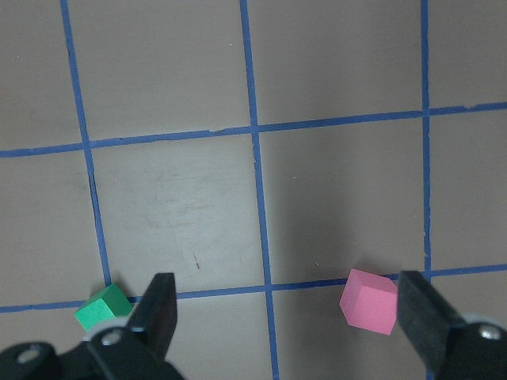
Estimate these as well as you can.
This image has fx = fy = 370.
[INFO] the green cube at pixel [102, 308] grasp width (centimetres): 4.2
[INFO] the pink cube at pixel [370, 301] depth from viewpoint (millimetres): 492
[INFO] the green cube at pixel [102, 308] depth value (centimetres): 51.1
